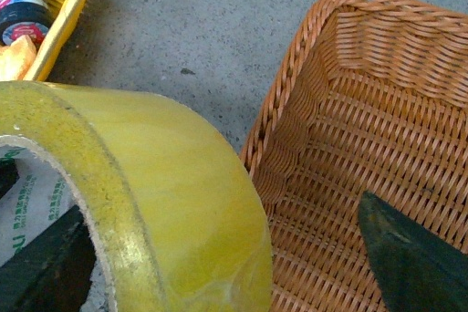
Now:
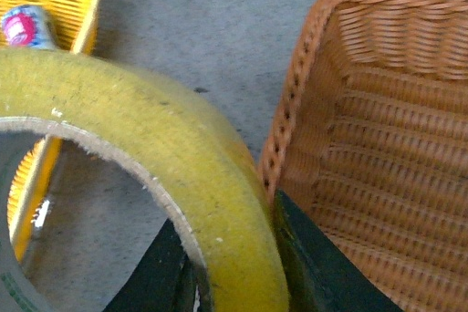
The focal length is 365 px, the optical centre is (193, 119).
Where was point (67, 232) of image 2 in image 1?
hidden
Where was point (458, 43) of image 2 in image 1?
[439, 62]
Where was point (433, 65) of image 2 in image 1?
[413, 80]
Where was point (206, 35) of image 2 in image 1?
[200, 18]
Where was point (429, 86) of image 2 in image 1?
[406, 99]
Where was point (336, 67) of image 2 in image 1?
[325, 69]
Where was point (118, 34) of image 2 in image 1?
[109, 2]
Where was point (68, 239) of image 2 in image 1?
hidden
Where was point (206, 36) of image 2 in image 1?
[200, 19]
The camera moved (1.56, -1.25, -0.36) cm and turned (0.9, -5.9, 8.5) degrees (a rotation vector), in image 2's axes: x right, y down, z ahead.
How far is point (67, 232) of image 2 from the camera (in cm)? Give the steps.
In image 1: hidden, so can't triangulate
Estimated depth ≈ 33.3 cm
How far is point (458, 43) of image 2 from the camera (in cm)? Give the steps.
In image 1: (439, 62)
Lens distortion: small
Without the rotation = (439, 62) rotated by (-0.9, 5.9, -8.5) degrees = (485, 22)
Shift in x = 485 − 458 = 27 px
Pixels from centre = 485 − 193 = 292 px
Depth = (focal length × move right − pixels from centre × move ahead) / shift = (365 × 1.56 − 292 × (-0.36)) / 27 = (569.4 − (-105.12)) / 27 = 674.52 / 27 = 25.0 cm
